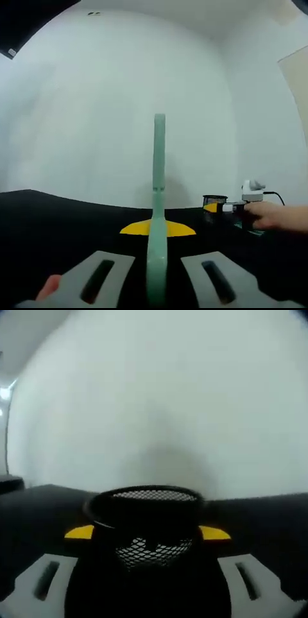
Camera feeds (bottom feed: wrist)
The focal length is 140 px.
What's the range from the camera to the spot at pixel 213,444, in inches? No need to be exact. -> 13in
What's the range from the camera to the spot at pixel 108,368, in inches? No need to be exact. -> 16in
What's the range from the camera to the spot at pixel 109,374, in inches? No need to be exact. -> 16in
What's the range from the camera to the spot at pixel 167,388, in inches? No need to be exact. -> 14in
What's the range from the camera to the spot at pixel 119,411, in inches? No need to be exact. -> 16in
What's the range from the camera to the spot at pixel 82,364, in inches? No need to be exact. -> 18in
